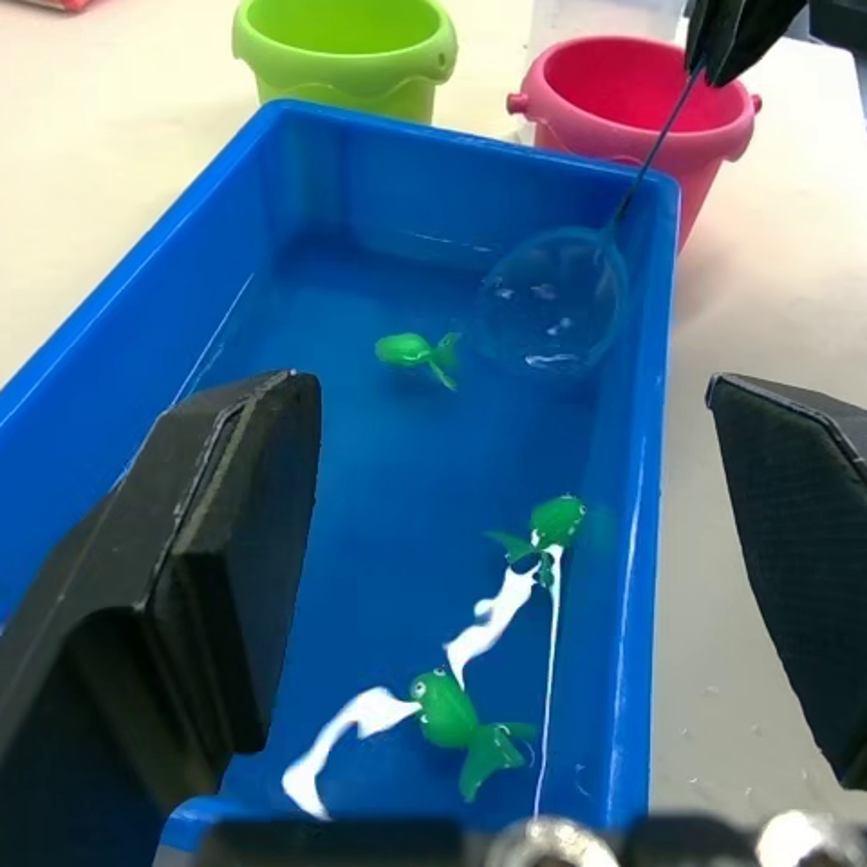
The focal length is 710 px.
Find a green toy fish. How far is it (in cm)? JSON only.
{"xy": [555, 522], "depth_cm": 24.3}
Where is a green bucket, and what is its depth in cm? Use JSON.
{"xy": [311, 67], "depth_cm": 31.1}
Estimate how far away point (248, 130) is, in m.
0.29
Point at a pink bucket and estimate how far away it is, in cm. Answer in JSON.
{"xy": [600, 94], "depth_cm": 36.3}
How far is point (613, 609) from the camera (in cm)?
17.1
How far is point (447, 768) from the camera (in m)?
0.19
